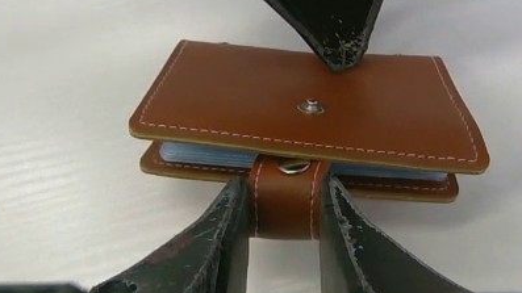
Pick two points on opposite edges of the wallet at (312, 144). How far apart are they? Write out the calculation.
Physical size ≈ 10.5 cm
Endpoints: (131, 133), (488, 155)
Size in the image = √((488 − 131)² + (155 − 133)²) = 358 px
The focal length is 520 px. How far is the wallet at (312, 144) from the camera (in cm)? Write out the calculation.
Depth = focal length × physical size ÷ size in the image = 520 × 10.5 ÷ 358 = 15.3 cm
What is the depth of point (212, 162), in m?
0.168
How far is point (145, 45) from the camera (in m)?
0.226
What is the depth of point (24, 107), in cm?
21.1
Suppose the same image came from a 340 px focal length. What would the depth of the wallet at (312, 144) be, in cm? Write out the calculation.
Depth = focal length × physical size ÷ size in the image = 340 × 10.5 ÷ 358 = 10.0 cm
